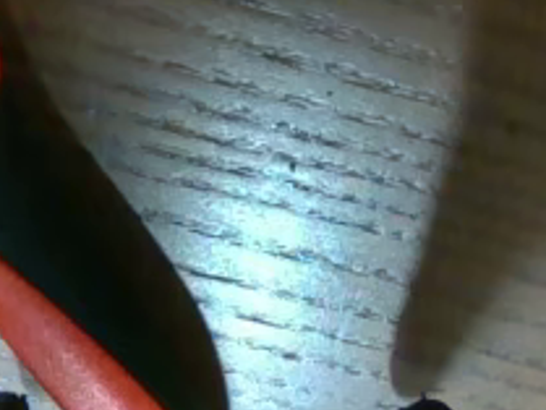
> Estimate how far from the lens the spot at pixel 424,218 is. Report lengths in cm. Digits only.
8.8
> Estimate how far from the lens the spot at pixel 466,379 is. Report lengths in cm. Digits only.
10.3
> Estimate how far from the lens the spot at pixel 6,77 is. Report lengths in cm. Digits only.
7.7
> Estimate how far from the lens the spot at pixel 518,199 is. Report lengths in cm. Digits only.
8.6
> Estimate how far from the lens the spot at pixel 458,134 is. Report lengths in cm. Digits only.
8.1
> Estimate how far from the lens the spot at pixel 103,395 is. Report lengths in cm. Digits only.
8.7
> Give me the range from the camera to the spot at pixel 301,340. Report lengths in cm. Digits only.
9.9
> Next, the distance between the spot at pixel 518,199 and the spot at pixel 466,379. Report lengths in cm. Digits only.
2.7
